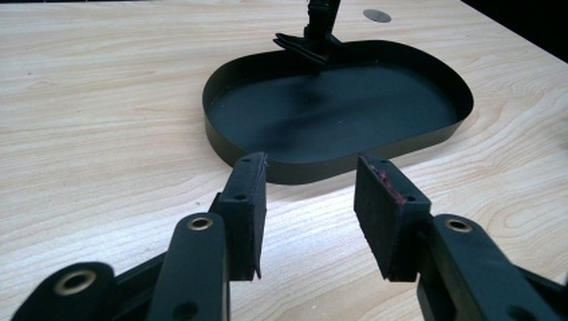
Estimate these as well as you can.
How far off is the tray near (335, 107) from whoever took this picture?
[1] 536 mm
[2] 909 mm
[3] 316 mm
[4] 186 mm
[3]
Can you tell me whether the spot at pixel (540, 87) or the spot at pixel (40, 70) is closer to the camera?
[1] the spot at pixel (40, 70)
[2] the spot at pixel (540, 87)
[1]
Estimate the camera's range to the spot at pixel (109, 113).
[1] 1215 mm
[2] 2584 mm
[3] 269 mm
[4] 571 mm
[3]
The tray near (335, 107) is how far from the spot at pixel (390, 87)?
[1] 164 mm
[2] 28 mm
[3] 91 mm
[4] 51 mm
[3]
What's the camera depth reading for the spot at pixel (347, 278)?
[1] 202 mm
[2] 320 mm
[1]
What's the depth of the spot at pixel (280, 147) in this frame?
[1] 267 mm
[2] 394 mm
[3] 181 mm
[1]
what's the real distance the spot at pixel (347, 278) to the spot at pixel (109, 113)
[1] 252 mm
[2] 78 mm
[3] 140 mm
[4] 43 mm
[1]
